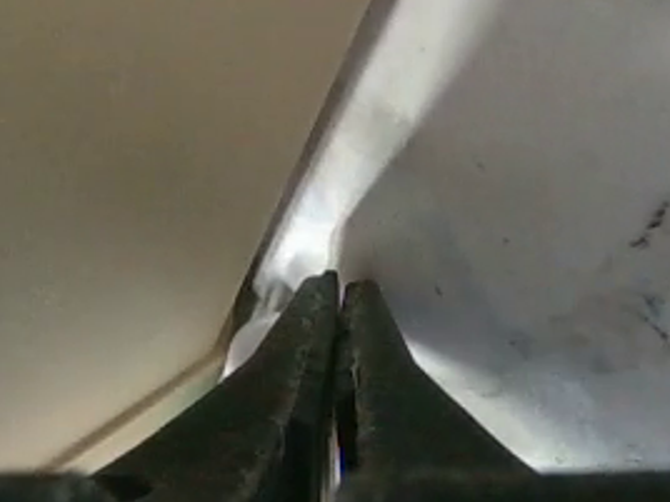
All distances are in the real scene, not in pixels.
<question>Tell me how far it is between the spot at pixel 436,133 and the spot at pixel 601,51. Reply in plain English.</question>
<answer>From the spot at pixel 436,133 to the spot at pixel 601,51 it is 1.2 inches.</answer>
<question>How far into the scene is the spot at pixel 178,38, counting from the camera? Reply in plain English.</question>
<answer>In this image, the depth of the spot at pixel 178,38 is roughly 3.8 inches.</answer>
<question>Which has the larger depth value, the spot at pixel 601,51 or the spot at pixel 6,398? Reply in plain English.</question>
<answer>When the spot at pixel 601,51 and the spot at pixel 6,398 are compared by camera distance, the farther is the spot at pixel 6,398.</answer>
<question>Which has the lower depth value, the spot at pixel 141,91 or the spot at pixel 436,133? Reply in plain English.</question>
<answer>Of the spot at pixel 141,91 and the spot at pixel 436,133, the shallower in depth is the spot at pixel 141,91.</answer>
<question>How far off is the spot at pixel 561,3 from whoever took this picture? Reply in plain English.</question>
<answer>Measured from the camera, the spot at pixel 561,3 is 3.9 inches away.</answer>
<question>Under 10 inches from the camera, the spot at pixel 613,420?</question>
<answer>Yes</answer>
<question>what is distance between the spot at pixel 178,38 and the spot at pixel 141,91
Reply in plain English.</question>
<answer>Measured point to point, the spot at pixel 178,38 and the spot at pixel 141,91 are 0.3 inches apart.</answer>
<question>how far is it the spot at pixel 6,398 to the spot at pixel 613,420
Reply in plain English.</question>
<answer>From the spot at pixel 6,398 to the spot at pixel 613,420 it is 3.0 inches.</answer>
